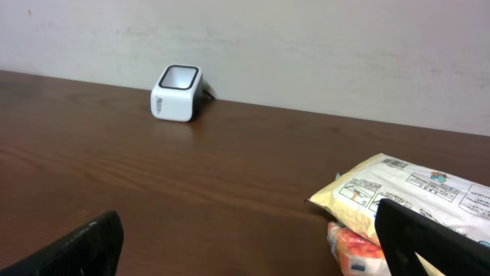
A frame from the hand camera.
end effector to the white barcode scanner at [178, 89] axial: 42.5 centimetres
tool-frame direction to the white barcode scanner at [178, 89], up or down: Down
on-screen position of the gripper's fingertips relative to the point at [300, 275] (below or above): Above
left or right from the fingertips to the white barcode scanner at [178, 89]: Left
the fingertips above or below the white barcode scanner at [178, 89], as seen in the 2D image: Below
